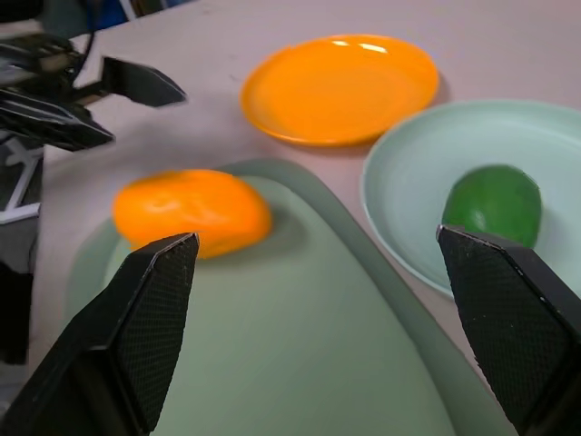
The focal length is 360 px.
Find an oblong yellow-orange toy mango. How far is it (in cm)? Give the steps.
Location: (209, 203)
Edges: (113, 213), (270, 213)
Size in the image = 270 - 113 = 157 px
True size ≈ 10.4 cm
Distance = focal length * true size / size in the image = 360 * 10.4 / 157 = 23.8 cm
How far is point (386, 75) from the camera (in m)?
0.376
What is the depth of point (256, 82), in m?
0.391
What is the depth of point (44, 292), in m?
0.262
